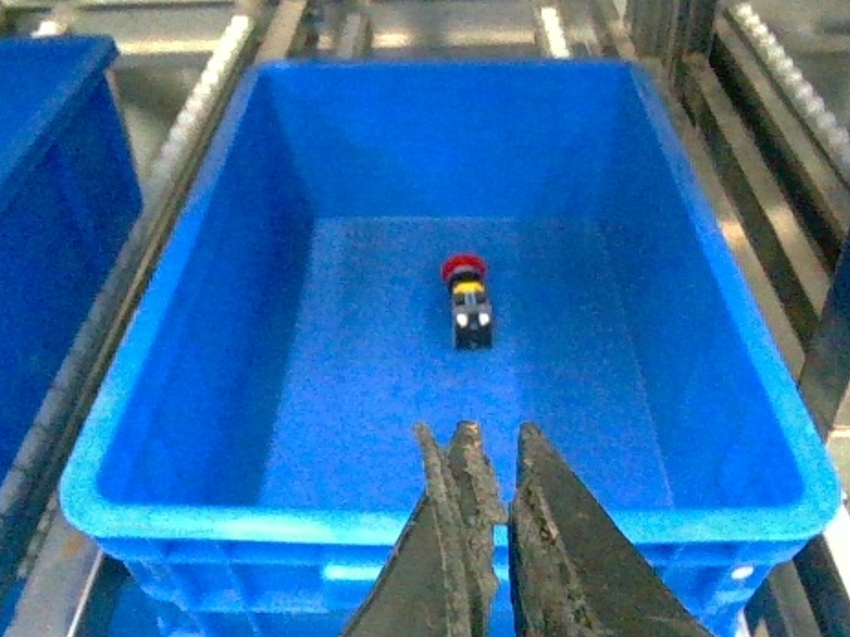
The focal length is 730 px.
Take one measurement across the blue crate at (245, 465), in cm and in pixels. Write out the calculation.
Physical size ≈ 33.7 cm
Edges: (110, 371), (770, 339)
Size in pixels = √((770 − 110)² + (371 − 339)²) = 661 px
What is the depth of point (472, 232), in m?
0.73
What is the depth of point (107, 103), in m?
0.67
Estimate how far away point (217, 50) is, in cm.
105.0
